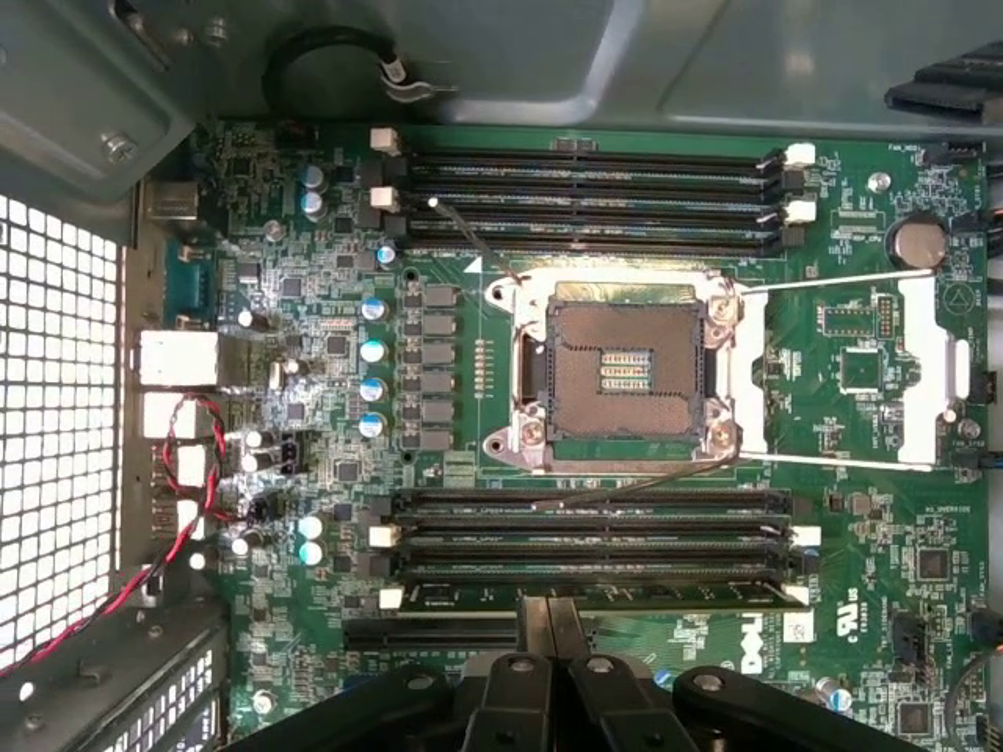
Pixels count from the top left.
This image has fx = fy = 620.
When the square metal CPU socket near (624, 361) is spotted after the metal grille near (60, 445) during a straight side-to-side glance across the photo, toward which side, left or right, is the glance moving?
A. left
B. right
B
If the metal grille near (60, 445) slid into the square metal CPU socket near (624, 361), which way would the square metal CPU socket near (624, 361) get knocked from the camera's view, right or left?
A. right
B. left
A
